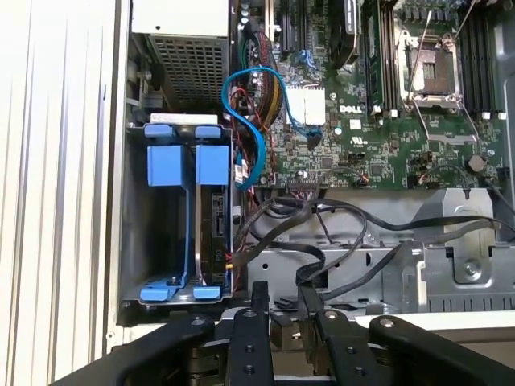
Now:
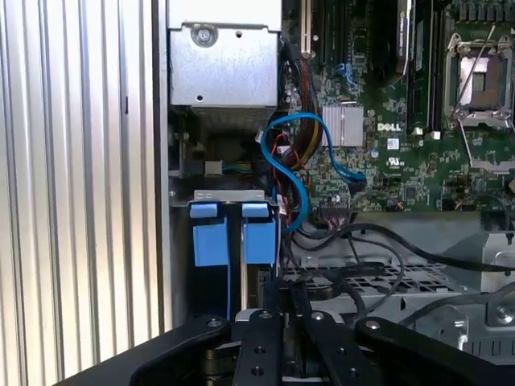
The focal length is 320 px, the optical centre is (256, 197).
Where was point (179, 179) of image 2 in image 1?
[139, 110]
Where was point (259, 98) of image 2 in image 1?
[211, 30]
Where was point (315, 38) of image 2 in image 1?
[278, 29]
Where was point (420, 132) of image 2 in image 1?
[378, 109]
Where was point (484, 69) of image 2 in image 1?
[433, 60]
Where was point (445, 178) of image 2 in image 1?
[408, 157]
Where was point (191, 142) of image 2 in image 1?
[153, 86]
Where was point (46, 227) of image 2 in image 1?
[15, 202]
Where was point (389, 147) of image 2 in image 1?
[351, 127]
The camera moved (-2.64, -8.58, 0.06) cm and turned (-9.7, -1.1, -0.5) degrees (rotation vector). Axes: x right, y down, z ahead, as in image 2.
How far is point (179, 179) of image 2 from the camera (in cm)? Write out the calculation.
In image 1: (139, 110)
Lens distortion: small
With the camera's turn undone = (139, 110) rotated by (9.7, 1.1, 0.5) degrees = (140, 48)
Shift in y = 48 − 179 = -131 px
Pixels from centre = 48 − 197 = -149 px
Depth = (focal length × move down − pixels from centre × move ahead) ÷ shift = (320 × (-8.58) − (-149) × 0.06) ÷ (-131) = (-2745.6 − (-8.94)) ÷ (-131) = -2736.66 ÷ (-131) = 20.9 cm
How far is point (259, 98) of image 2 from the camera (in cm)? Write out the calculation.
In image 1: (211, 30)
Lens distortion: small
With the camera's turn undone = (211, 30) rotated by (9.7, 1.1, 0.5) degrees = (214, -46)
Shift in y = -46 − 98 = -144 px
Pixels from centre = -46 − 197 = -243 px
Depth = (focal length × move down − pixels from centre × move ahead) ÷ shift = (320 × (-8.58) − (-243) × 0.06) ÷ (-144) = (-2745.6 − (-14.58)) ÷ (-144) = -2731.02 ÷ (-144) = 19.0 cm
